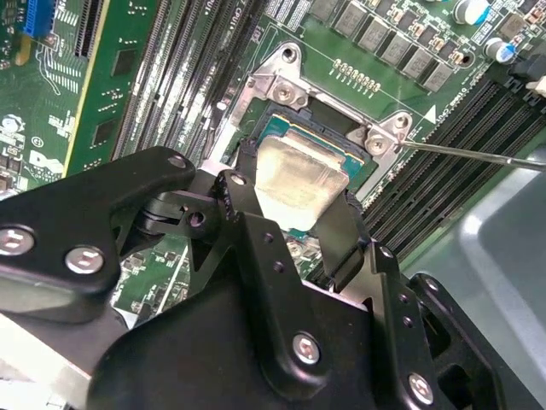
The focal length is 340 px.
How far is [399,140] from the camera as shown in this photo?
5.78 inches

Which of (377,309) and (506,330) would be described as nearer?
(377,309)

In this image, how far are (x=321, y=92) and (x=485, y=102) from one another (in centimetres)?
6.8

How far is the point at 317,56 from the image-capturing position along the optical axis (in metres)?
0.13

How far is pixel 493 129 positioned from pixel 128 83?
0.499ft

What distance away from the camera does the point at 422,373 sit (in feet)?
0.23

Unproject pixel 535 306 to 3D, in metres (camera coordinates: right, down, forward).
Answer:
(0.103, 0.040, 0.130)

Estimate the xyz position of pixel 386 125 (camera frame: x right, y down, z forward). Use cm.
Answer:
(4.9, -3.3, 14.4)

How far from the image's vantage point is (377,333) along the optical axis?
3.22 inches

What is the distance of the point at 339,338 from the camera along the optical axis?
0.08 metres

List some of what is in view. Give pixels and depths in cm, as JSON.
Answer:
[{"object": "cpu", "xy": [294, 171], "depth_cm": 14.4}]

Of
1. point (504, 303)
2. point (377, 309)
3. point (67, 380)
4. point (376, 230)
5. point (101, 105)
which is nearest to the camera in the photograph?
point (67, 380)

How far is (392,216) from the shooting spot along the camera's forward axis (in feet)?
0.57

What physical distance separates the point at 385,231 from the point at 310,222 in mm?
44

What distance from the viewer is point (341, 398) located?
0.06 meters

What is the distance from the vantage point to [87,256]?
6.1cm

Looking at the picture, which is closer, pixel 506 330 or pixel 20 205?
pixel 20 205

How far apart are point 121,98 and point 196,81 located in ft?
0.10
